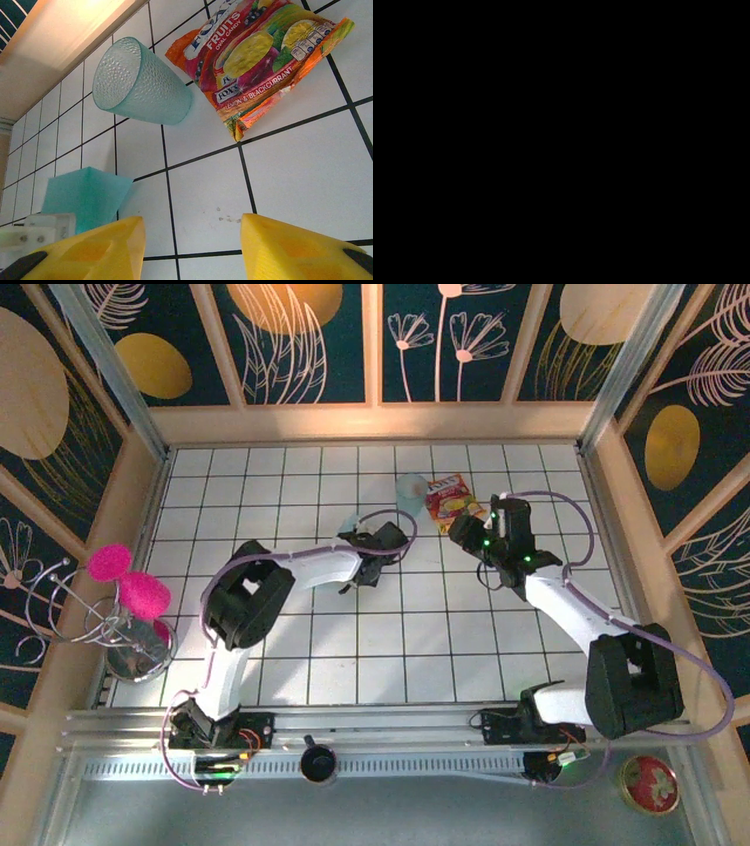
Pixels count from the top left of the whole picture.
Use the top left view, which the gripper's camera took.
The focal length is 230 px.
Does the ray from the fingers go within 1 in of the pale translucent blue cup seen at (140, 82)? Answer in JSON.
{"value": false}

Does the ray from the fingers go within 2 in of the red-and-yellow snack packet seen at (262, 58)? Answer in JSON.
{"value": false}

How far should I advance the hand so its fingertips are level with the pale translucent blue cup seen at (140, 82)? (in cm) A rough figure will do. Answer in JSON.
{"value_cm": 14}

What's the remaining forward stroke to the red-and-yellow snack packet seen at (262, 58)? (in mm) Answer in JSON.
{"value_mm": 152}

